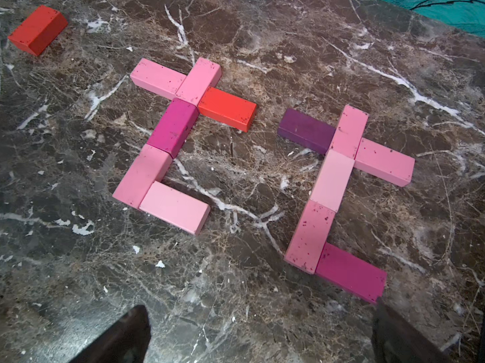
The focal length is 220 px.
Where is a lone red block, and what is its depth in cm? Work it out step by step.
Pixel: (38, 30)
Edges: (20, 49), (58, 11)
Size in the image = √((58 − 20)² + (49 − 11)²) = 54 px
Real size ≈ 6.4 cm
Depth = focal length × real size ÷ size in the image = 220 × 6.4 ÷ 54 = 26.1 cm
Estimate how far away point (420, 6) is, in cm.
35.6
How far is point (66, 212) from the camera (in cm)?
22.3
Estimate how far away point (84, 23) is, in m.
0.300
